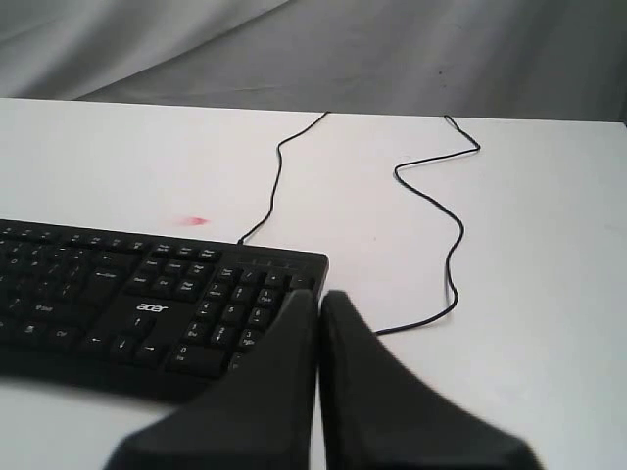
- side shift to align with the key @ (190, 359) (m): 0.074 to the left
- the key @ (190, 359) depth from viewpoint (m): 0.295
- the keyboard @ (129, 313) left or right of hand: left
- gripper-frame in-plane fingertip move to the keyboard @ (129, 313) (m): 0.123 to the left, 0.103 down
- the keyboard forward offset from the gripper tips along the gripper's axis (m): 0.183
